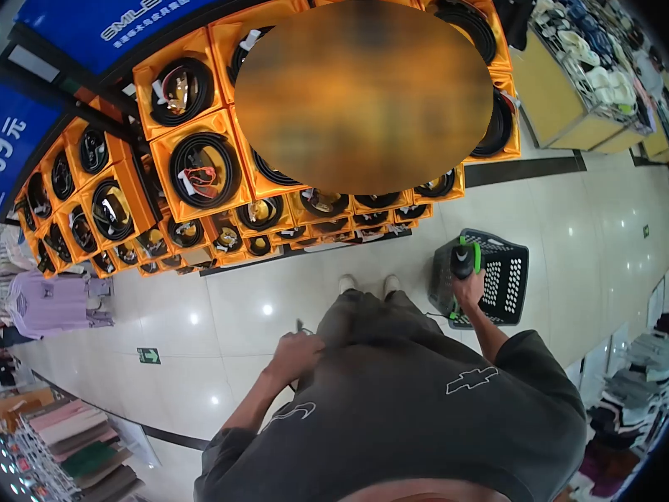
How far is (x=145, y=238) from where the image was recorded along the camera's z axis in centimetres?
69.4

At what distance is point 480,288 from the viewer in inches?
24.91

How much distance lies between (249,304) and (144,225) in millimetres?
1247

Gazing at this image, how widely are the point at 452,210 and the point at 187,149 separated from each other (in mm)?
1535

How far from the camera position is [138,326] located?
5.671 feet

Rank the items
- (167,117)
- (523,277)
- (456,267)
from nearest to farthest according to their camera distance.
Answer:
1. (167,117)
2. (456,267)
3. (523,277)

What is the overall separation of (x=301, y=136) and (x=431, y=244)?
135.9cm

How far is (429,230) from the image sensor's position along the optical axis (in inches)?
61.02

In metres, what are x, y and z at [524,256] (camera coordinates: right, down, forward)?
(0.941, 0.030, 1.015)

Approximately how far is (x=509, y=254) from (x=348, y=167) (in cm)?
118.6

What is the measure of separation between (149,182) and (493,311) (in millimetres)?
1586

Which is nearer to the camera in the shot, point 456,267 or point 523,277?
point 456,267

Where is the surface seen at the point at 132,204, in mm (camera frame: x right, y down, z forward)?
(-378, -88, 370)

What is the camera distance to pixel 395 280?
1.52 metres

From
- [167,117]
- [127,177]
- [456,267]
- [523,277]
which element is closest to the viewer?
[167,117]

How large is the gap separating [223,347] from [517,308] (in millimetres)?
1840

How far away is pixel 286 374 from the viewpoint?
16.66 inches

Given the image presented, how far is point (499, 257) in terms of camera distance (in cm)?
126.6

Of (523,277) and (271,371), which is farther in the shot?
(523,277)

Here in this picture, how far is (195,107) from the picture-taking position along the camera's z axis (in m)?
0.31

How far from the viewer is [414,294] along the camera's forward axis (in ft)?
4.92

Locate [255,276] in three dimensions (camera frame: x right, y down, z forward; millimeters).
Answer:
(-479, 160, 1521)
